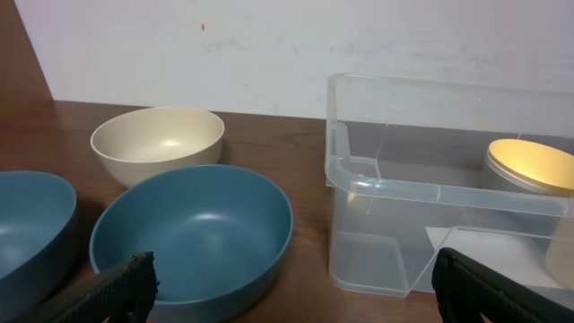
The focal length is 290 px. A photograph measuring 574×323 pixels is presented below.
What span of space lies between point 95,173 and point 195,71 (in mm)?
275

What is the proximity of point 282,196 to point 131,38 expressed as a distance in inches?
19.09

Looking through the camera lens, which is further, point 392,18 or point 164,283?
point 392,18

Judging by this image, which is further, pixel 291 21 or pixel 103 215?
pixel 291 21

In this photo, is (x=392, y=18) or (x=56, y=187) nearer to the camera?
(x=56, y=187)

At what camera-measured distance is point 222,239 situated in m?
0.319

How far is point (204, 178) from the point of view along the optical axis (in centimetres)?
32.6

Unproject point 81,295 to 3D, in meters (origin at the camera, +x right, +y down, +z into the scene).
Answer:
(-0.050, 0.032, 0.069)

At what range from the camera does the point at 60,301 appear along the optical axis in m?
0.066

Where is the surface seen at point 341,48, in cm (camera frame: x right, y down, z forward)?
(9.7, -21.1, 54.0)

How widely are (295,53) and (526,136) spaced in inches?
15.59

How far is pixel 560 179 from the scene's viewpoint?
0.349 m

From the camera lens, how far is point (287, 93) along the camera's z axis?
0.594m

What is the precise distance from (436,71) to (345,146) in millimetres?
414

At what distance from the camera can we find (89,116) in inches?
22.91

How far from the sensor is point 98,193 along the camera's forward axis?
1.251 ft

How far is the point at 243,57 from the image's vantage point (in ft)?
1.845
